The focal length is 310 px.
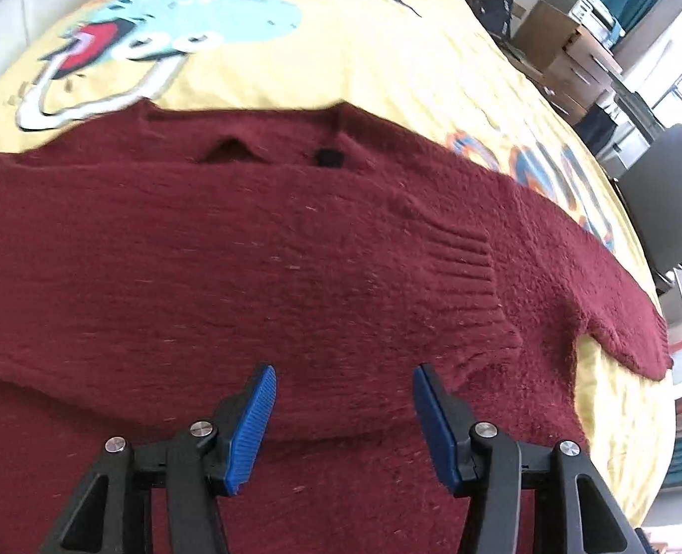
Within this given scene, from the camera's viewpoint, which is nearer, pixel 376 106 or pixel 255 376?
pixel 255 376

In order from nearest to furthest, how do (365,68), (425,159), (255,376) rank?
(255,376) < (425,159) < (365,68)

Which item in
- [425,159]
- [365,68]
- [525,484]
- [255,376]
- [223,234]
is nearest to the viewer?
[525,484]

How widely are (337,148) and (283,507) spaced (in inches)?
9.17

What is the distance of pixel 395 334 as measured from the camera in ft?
0.517

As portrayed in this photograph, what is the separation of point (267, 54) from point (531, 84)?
2.451 feet

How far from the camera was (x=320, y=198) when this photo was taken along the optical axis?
177 millimetres

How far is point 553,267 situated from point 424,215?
0.146 metres

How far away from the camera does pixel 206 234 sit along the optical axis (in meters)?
0.150

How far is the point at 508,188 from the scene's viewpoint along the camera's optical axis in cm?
25.7

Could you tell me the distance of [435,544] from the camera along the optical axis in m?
0.127

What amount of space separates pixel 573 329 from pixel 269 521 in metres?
0.255

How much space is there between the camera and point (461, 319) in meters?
0.170

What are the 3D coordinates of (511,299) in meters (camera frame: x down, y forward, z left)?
(0.015, 0.203, -0.127)

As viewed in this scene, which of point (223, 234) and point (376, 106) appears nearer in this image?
point (223, 234)

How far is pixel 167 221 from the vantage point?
14.5 cm

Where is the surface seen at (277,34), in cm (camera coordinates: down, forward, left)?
(-33.3, 31.6, 8.6)

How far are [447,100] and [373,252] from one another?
0.299 m

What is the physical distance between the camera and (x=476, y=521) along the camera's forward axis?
0.142ft

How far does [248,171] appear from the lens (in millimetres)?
171

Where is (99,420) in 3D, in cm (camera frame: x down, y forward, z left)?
(7.0, 10.5, 12.1)

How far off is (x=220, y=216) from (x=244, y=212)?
0.013 metres

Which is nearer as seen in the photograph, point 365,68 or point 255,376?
point 255,376
